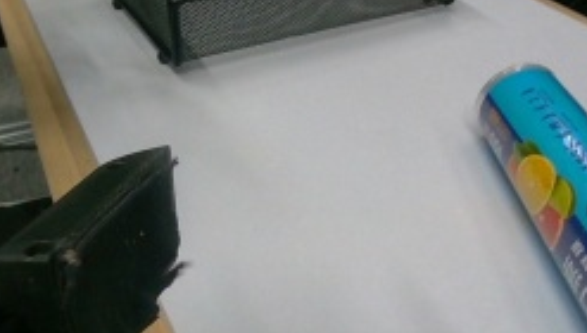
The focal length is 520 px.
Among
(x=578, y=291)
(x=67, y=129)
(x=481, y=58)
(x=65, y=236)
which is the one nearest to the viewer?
(x=65, y=236)

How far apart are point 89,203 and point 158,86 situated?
0.33 metres

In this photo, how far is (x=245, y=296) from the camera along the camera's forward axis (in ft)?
0.83

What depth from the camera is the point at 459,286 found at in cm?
26.1

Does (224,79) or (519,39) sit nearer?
(224,79)

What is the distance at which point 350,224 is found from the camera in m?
0.29

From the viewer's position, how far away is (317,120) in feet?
1.21

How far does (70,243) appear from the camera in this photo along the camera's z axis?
65 millimetres

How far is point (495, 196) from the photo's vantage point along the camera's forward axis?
31.5 centimetres

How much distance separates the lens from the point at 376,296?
10.06 inches

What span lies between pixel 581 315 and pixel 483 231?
0.214ft

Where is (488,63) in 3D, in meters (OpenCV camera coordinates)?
(0.174, -0.092, 0.446)

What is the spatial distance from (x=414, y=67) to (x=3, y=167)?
43.09 inches

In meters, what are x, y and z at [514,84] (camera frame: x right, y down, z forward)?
(0.140, -0.052, 0.316)

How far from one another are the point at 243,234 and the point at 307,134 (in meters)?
0.10

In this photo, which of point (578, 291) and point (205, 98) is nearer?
point (578, 291)

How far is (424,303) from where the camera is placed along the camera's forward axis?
0.25 metres

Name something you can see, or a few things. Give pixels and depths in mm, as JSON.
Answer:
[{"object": "roll", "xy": [569, 212], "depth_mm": 244}]
